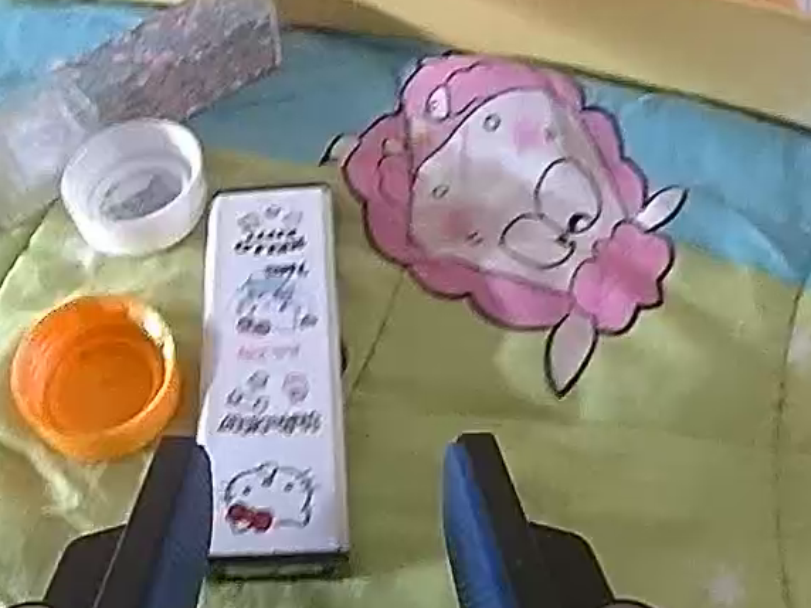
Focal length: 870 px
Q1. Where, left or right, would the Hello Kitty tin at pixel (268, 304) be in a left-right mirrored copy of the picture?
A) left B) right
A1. B

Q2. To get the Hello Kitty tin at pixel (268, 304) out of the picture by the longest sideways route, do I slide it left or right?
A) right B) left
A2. A

